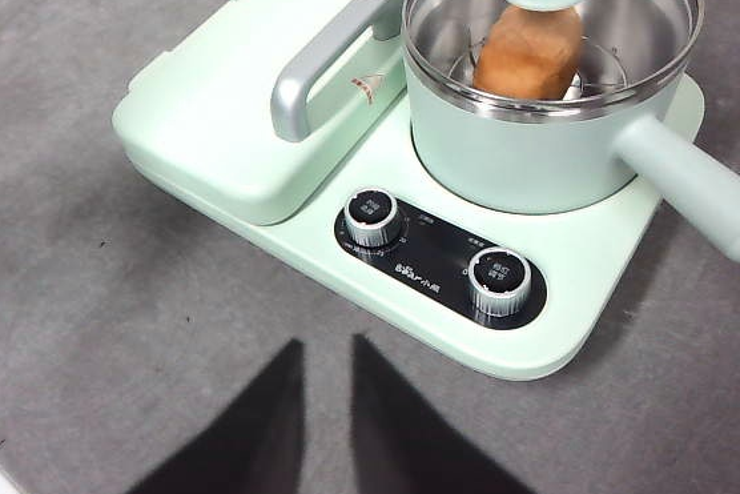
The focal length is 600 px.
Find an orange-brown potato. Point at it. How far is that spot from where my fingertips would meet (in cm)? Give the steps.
Where the fingertips would meet: pixel (329, 358), depth ≈ 12.3 cm
Orange-brown potato: pixel (531, 52), depth ≈ 33.3 cm
Forward = object depth − fingertip depth = 33.3 − 12.3 = 21.0 cm
Right of the fingertips ≈ 11.3 cm
Down from the fingertips ≈ -11.9 cm
Straight-line distance = √(forward² + right² + down²) = √(21.0² + 11.3² + (-11.9)²) = 26.7 cm
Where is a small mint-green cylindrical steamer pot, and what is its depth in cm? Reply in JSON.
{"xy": [519, 156], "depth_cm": 32.4}
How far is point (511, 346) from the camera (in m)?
0.320
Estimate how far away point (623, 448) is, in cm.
33.2
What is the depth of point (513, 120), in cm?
30.6
